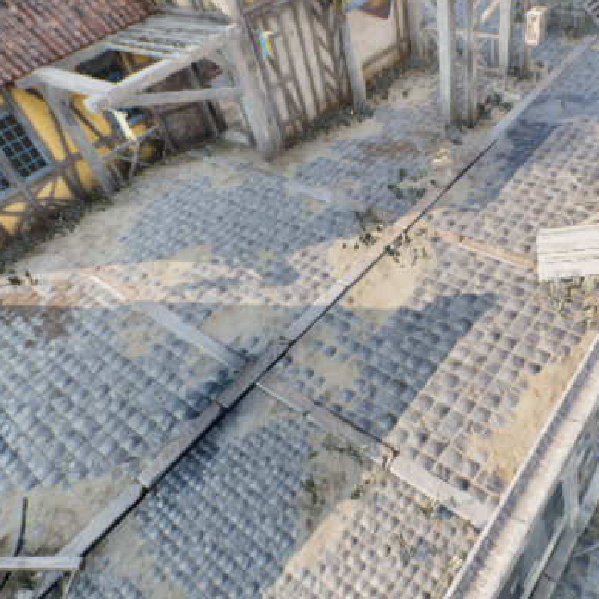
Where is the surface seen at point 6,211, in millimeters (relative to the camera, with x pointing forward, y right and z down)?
(11764, -6084, -1823)

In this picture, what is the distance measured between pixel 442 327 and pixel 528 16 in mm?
6230

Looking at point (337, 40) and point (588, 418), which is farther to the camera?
point (337, 40)

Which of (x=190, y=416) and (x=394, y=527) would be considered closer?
(x=394, y=527)

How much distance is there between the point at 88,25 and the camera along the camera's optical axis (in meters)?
11.4

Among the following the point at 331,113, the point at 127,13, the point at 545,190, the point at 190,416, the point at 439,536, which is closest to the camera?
the point at 439,536

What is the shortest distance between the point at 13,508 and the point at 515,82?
1355 cm

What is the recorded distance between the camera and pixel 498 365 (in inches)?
261

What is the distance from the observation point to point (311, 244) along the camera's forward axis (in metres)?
9.64

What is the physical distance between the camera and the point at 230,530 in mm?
6128

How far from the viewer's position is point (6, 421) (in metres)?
8.44

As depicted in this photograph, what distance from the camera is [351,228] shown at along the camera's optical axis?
9.66 m

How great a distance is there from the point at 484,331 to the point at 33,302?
28.2ft

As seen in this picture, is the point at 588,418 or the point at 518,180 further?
the point at 518,180

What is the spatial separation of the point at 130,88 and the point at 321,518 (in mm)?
7897

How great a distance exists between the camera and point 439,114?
39.2 ft

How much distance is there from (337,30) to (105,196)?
685 cm

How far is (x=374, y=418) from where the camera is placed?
6.60m

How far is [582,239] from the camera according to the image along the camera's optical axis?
766 centimetres

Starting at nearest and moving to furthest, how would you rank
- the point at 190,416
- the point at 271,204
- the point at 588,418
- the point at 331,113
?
the point at 588,418 < the point at 190,416 < the point at 271,204 < the point at 331,113

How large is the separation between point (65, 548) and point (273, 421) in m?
2.92

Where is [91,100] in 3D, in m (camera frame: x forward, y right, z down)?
(9.18, -3.39, -3.32)

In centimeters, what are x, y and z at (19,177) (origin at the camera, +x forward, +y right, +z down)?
(1170, -579, -253)
